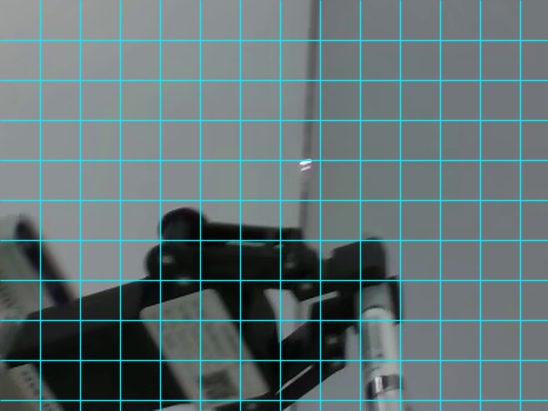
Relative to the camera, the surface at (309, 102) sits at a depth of 987 millimeters.
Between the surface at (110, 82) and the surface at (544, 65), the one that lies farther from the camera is the surface at (110, 82).
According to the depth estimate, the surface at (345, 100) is 933 millimeters from the camera.
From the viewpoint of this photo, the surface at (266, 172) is 955 millimeters away.
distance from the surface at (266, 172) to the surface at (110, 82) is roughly 194 millimeters
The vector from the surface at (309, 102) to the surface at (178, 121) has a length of 162 millimeters.
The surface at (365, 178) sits 892 millimeters from the camera.
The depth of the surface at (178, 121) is 905 millimeters.
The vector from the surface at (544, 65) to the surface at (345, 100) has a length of 261 millimeters.
